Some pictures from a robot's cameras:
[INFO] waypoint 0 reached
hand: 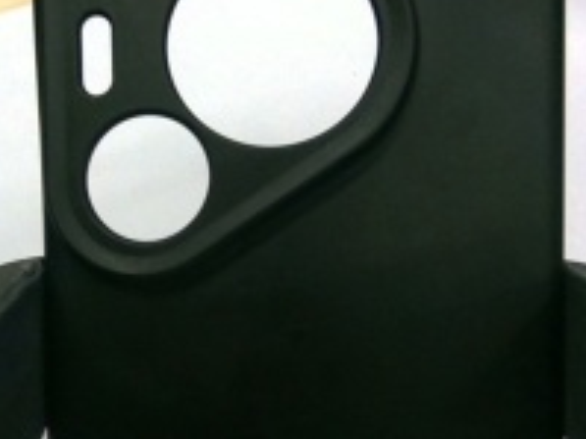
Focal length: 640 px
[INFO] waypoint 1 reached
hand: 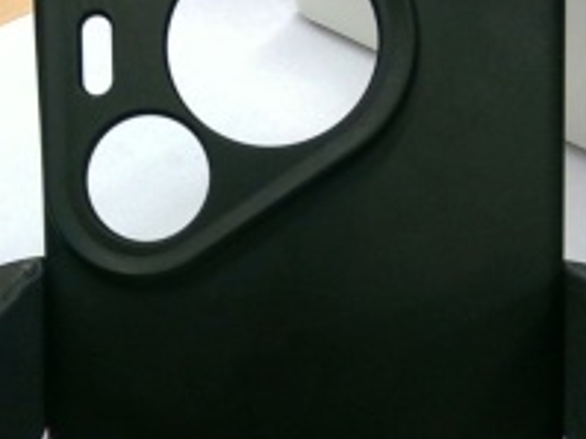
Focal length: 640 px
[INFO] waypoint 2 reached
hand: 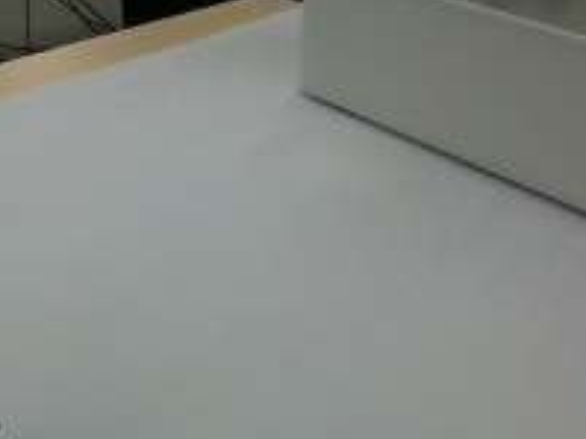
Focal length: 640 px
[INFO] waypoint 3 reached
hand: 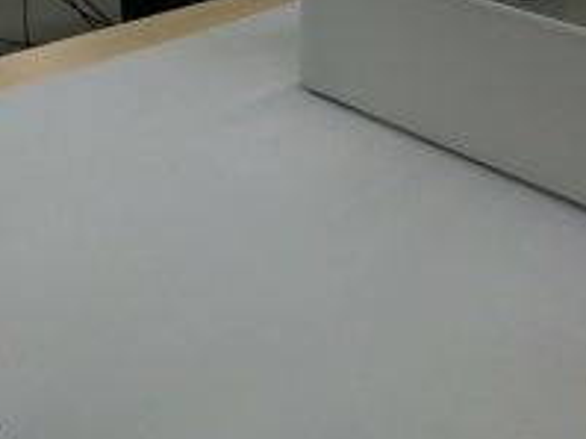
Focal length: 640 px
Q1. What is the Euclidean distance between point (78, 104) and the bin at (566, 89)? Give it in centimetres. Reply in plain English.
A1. I'd say 29.2 centimeters.

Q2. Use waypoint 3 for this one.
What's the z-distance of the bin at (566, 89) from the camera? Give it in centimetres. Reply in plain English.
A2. 34.9 centimeters or so.

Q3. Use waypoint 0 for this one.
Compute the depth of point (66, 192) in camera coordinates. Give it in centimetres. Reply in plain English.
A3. I'd say 8.0 centimeters.

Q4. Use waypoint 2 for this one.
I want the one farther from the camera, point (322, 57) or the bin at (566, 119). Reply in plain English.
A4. Looks like point (322, 57).

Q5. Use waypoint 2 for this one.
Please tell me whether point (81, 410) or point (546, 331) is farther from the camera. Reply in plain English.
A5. Looks like point (546, 331).

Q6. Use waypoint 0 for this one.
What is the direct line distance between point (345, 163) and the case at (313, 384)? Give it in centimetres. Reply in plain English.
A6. The distance is about 2.8 centimeters.

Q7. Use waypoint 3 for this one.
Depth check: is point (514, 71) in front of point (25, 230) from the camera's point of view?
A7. No.

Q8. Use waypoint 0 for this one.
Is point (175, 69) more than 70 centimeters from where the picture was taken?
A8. No.

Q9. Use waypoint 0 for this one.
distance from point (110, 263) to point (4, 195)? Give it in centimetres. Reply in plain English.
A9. That's roughly 18.7 centimeters.

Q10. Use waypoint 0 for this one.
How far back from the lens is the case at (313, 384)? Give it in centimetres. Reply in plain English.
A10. The case at (313, 384) sits about 8.2 centimeters away.

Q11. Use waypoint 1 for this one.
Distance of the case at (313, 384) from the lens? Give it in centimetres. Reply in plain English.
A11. It's roughly 8.2 centimeters from the lens.

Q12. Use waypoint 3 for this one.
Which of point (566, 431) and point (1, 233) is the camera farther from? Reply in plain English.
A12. Point (1, 233) is further.

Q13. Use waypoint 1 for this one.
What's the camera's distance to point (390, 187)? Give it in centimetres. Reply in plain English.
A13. About 8.0 centimeters from the camera.

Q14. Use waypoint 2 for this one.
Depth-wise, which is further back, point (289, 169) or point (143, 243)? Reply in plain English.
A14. I'd go with point (289, 169).

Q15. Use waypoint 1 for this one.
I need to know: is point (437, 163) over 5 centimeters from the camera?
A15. Yes.

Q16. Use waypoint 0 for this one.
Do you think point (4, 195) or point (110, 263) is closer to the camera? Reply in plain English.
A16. Closer: point (110, 263)

